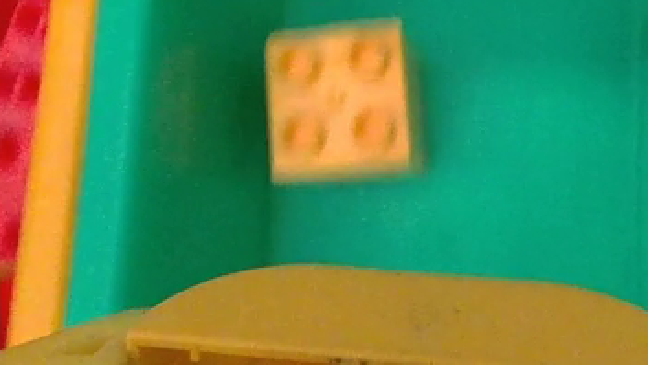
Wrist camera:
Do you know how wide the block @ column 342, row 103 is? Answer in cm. about 3.3 cm
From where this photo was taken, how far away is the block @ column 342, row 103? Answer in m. about 0.160 m
